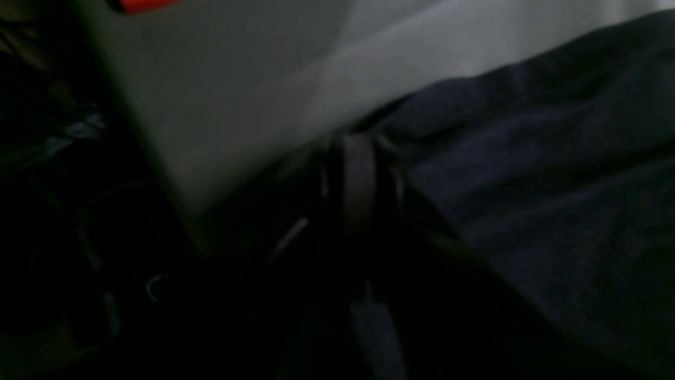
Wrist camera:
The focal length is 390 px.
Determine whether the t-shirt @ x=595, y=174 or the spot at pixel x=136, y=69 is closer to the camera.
the spot at pixel x=136, y=69
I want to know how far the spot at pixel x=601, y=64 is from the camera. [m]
0.235 m
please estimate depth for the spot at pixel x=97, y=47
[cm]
17.4 cm
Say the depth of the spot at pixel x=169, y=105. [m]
0.176 m
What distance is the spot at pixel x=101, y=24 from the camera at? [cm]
17.4 cm
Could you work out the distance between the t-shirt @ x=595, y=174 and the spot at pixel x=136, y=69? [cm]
24.8 cm
